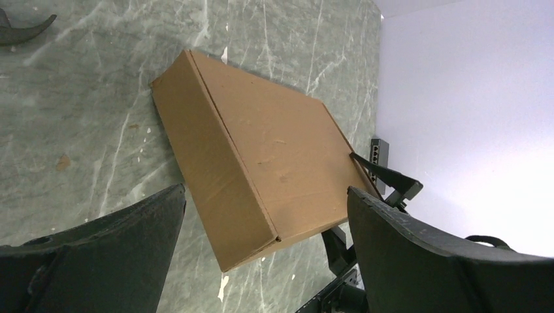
The 3D distance between pixel (x=49, y=178) and the box at pixel (x=261, y=143) comes to 0.17 meters.
The Euclidean distance from pixel (x=45, y=109) to pixel (x=453, y=111) measures 0.86 meters.
The box at pixel (x=261, y=143) appears at a camera distance of 0.25 meters.
From where the picture was taken, pixel (x=45, y=109) is about 0.21 meters away.
Of the two, pixel (x=49, y=178) and pixel (x=285, y=291), the one nearest the camera is pixel (x=49, y=178).
The distance from the camera to pixel (x=191, y=221) comes out to 0.32 meters.
Of pixel (x=453, y=111) and pixel (x=136, y=165), the one sitting further away is pixel (x=453, y=111).
A string stretched from pixel (x=285, y=291) to pixel (x=125, y=64) would measure 0.42 meters.
